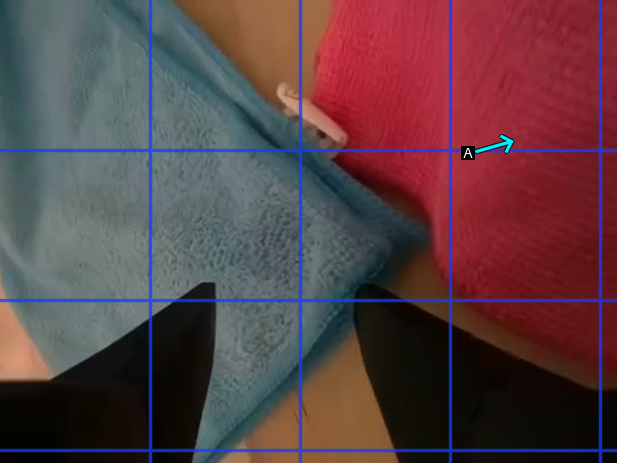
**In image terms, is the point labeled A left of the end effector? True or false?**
False

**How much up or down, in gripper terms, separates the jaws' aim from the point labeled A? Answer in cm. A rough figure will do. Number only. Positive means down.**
-5

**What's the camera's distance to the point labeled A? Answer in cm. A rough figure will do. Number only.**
8

